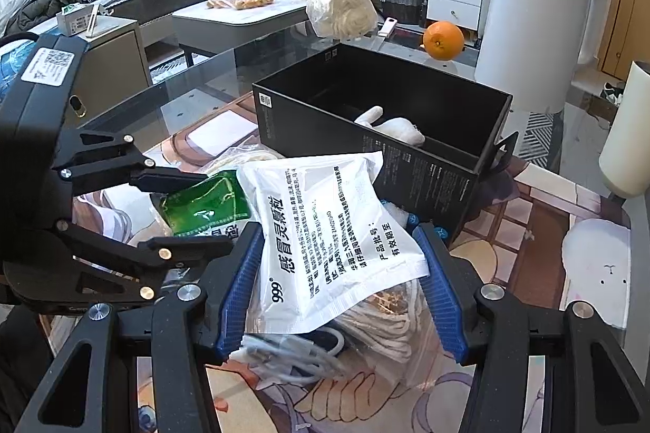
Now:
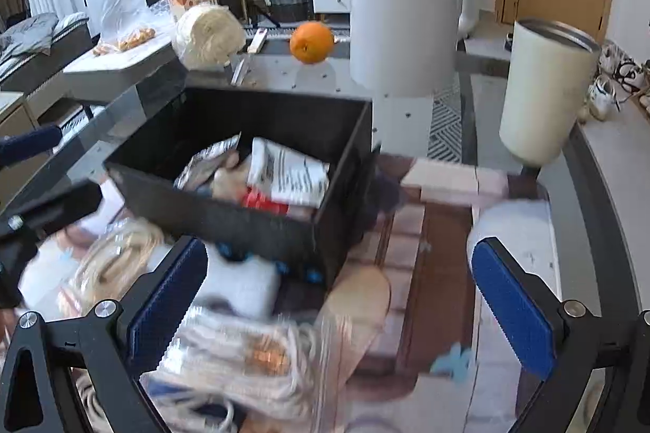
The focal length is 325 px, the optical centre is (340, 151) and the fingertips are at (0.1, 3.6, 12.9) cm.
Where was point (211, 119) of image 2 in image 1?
[357, 77]
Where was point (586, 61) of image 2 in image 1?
out of view
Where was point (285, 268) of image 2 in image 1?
[415, 220]
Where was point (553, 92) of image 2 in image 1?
out of view
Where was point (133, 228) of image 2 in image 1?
[262, 155]
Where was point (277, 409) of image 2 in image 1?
[385, 346]
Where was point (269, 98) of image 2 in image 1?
[420, 71]
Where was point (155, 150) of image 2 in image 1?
[298, 91]
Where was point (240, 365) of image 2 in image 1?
[363, 296]
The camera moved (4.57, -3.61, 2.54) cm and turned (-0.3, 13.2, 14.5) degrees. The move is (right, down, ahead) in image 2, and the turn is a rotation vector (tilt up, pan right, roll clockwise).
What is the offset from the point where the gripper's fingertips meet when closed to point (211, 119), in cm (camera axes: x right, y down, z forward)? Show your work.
Match in image 1: (357, 77)
Lens distortion: too large to triangulate
Estimated depth ≈ 28.8 cm
Right of the camera ≈ -12.2 cm
Down from the camera ≈ -3.0 cm
Offset = (right, down, depth) - fingertips = (-12.2, -3.0, 28.8) - (0.1, 3.6, 12.9) = (-12.3, -6.6, 15.9) cm
If I closed now, would that point be between the fingertips? no
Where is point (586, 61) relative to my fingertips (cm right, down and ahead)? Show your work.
Match in image 1: out of view, so can't triangulate
Estimated depth ≈ 19.2 cm
Right of the camera ≈ 19.2 cm
Down from the camera ≈ -7.0 cm
Offset = (right, down, depth) - fingertips = (19.2, -7.0, 19.2) - (0.1, 3.6, 12.9) = (19.1, -10.6, 6.3) cm
If I closed now, would that point be between the fingertips? no
